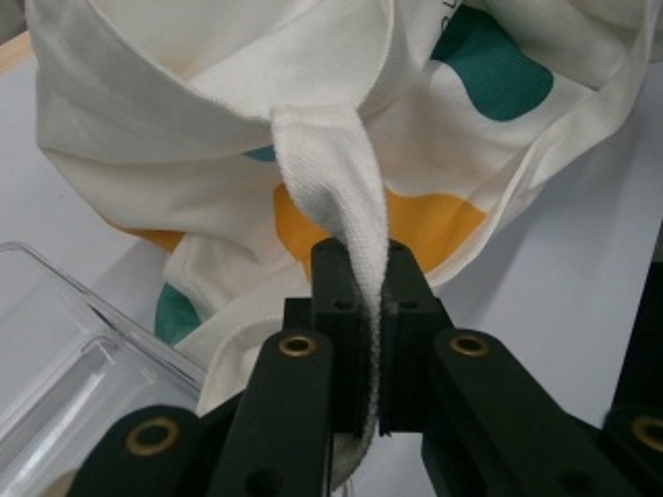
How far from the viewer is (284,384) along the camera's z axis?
0.209 ft

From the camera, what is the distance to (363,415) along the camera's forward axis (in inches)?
3.43

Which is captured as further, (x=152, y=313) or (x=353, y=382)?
(x=152, y=313)

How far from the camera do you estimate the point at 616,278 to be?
0.228 meters

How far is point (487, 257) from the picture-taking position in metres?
0.238

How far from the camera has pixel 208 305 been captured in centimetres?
20.1

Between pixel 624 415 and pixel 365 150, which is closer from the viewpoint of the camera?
pixel 624 415

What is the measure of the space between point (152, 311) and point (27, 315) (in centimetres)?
6.9

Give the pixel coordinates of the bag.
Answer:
(286, 114)

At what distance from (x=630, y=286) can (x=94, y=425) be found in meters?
0.261

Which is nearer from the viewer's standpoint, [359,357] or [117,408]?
[359,357]

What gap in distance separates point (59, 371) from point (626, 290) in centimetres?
27.8

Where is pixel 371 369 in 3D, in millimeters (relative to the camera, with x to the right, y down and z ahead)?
(8, 23, 88)

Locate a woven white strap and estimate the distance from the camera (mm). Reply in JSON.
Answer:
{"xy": [334, 195], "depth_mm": 98}

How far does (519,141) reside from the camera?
22.9 cm

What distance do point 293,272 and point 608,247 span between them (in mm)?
165

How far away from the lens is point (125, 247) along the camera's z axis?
254 millimetres

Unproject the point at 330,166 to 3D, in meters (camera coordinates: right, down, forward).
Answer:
(0.000, -0.018, 0.099)

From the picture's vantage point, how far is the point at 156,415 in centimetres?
6.0
